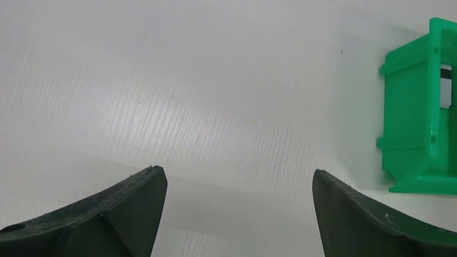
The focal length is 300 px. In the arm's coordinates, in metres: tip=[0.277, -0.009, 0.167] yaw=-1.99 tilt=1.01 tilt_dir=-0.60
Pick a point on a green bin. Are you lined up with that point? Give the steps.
Green bin: at (432, 144)
Spot straight below the gripper: (202, 170)
Error right in the image ~ 0.210 m
Error up in the image ~ 0.025 m
Image right, in the arm's axes = (cos(yaw), sin(yaw)) = (cos(-1.99), sin(-1.99)) = (-0.407, -0.913)
Image up, in the arm's axes = (-sin(yaw), cos(yaw)) = (0.913, -0.407)
Move = error right * image right + error up * image up = 0.210 * (-0.407, -0.913) + 0.025 * (0.913, -0.407) = (-0.063, -0.202) m
Goal = tip + move = (0.277, -0.009) + (-0.063, -0.202) = (0.214, -0.211) m
Length of the move = sqrt((-0.063)**2 + (-0.202)**2) = 0.212 m
Lined up (within 0.02 m)? 0.212 >= 0.02, so no
